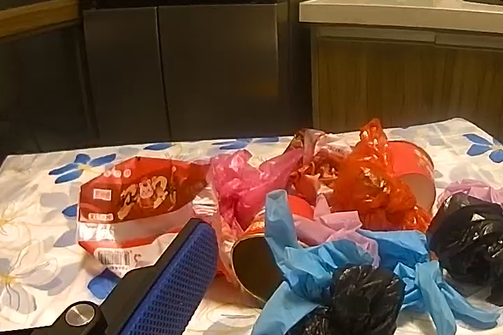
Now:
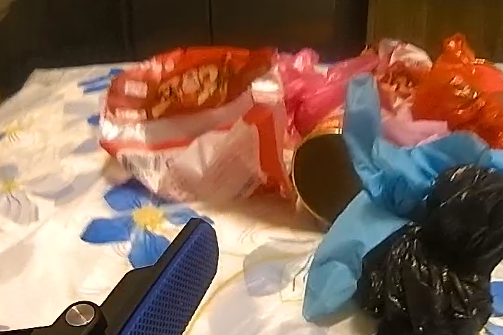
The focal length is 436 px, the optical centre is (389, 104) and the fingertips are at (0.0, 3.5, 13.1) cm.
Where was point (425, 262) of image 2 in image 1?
out of view
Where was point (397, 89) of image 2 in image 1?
[321, 177]
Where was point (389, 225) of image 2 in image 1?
[303, 308]
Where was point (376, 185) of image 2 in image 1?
[292, 277]
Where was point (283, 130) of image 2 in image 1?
[223, 227]
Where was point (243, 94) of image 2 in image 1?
[187, 204]
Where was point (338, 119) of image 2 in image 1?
[261, 224]
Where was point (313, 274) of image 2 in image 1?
out of view
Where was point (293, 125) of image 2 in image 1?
[233, 217]
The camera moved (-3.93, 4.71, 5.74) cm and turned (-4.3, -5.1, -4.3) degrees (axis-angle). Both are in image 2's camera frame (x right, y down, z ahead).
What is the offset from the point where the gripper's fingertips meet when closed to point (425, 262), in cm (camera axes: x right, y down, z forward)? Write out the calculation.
Match in image 1: out of view, so can't triangulate
Depth by eye: about 18.2 cm
Right of the camera: about 1.6 cm
Down from the camera: about 6.9 cm
From the fingertips = (right, down, depth) - fingertips = (1.6, 6.9, 18.2) - (0.0, 3.5, 13.1) = (1.6, 3.4, 5.1) cm
Would closing now pinch that exact spot? no
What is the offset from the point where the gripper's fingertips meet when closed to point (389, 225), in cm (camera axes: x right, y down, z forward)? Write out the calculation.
Match in image 1: (303, 308)
Lens distortion: too large to triangulate
Depth by eye: about 20.1 cm
Right of the camera = (x - centre x) * depth / focal length = (389 - 389) * 20.1 / 436 = 0.0 cm
Down from the camera = (y - centre y) * depth / focal length = (225 - 104) * 20.1 / 436 = 5.6 cm
From the fingertips = (right, down, depth) - fingertips = (0.0, 5.6, 20.1) - (0.0, 3.5, 13.1) = (0.0, 2.1, 7.0) cm
Would closing now pinch that exact spot? no
